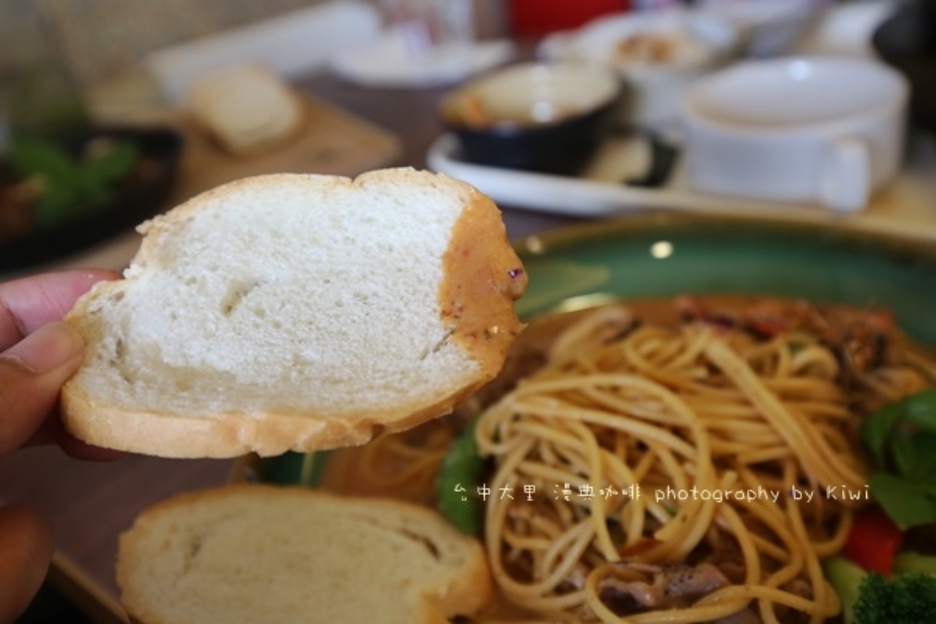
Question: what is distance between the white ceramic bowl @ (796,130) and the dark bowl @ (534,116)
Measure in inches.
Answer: Around 7.7 inches, point to point.

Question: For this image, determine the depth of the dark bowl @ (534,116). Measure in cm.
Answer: Roughly 73.5 centimetres.

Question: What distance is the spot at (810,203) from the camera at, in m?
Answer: 0.588 metres, roughly.

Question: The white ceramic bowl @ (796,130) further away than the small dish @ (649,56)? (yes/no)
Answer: no

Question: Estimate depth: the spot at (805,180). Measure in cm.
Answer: Estimated at 58.5 centimetres.

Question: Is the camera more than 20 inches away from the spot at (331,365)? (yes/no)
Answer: no

